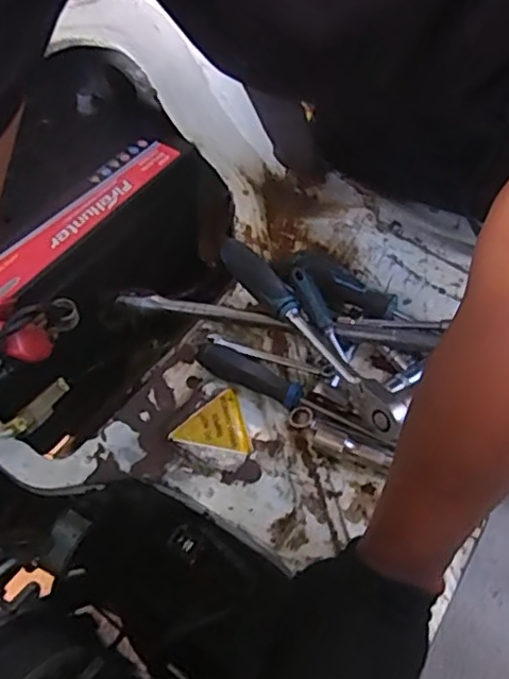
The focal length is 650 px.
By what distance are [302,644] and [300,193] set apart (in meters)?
0.464

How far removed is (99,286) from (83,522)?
22.3cm

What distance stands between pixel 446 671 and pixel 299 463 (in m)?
0.176

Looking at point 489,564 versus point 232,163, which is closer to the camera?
point 489,564

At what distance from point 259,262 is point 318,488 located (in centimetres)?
21.0

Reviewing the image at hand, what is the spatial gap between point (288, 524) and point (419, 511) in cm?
14.5

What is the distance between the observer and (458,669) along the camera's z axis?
43.7 cm

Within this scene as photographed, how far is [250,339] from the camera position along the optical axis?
60.8 cm

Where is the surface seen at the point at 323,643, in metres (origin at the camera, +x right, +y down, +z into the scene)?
(0.044, 0.190, 0.416)

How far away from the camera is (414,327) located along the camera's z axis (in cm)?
58.7

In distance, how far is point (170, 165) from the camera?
0.650m

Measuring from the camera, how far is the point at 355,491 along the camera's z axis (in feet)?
1.709

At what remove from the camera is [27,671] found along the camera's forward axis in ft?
1.590

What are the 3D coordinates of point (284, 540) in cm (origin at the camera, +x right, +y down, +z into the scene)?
(2.2, 14.7, 48.4)

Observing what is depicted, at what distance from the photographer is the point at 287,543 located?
0.483 metres

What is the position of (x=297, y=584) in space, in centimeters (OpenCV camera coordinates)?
(2.9, 16.7, 45.2)

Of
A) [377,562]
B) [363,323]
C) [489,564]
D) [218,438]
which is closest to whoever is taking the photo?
[377,562]

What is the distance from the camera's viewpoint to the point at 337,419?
0.554 metres

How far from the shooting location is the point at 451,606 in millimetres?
459

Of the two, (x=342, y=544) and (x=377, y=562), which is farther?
(x=342, y=544)

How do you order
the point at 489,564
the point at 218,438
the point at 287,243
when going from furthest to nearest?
the point at 287,243 → the point at 218,438 → the point at 489,564

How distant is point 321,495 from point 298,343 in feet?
0.500
